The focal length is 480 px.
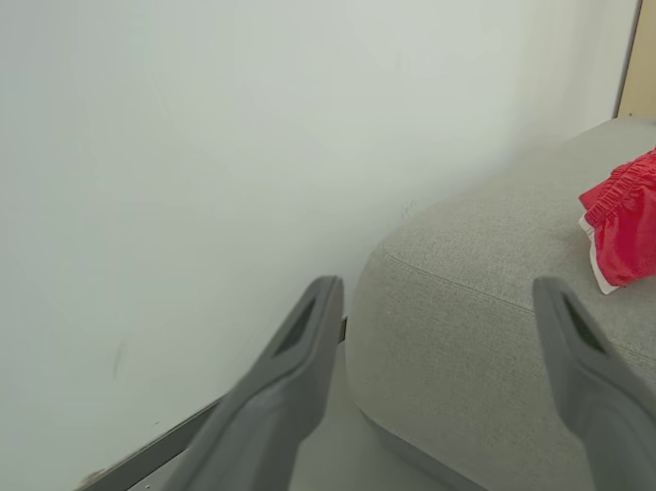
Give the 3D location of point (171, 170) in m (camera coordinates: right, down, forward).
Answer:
(-0.184, -0.092, 0.642)

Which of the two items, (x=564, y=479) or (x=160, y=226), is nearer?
(x=564, y=479)

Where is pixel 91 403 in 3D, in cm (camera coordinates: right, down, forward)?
(-28.1, 19.2, 67.6)

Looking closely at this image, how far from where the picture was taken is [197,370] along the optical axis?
30.39 inches

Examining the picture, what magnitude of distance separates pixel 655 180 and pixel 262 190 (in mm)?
525

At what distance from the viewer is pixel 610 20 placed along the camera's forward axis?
1420 mm

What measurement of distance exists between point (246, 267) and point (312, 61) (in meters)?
0.318

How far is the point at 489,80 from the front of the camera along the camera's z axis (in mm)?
1058

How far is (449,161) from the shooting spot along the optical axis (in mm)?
1055

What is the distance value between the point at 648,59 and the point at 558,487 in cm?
173.6

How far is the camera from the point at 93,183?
0.591 m

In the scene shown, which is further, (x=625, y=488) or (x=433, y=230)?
(x=433, y=230)

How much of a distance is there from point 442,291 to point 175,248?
35.5cm

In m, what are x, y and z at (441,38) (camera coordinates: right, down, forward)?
(0.212, -0.399, 0.895)

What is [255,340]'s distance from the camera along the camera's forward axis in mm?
826

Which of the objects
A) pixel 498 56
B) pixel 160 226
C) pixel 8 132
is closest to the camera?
pixel 8 132

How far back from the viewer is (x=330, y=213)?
2.788 ft

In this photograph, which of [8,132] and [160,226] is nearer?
[8,132]

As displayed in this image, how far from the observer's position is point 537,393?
43.7cm

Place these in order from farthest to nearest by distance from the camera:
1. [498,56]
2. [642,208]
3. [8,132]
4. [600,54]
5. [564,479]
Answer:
1. [600,54]
2. [498,56]
3. [8,132]
4. [564,479]
5. [642,208]

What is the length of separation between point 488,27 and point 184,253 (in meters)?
0.773

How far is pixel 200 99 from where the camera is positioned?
63.4 centimetres

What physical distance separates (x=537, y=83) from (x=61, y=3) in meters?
1.100
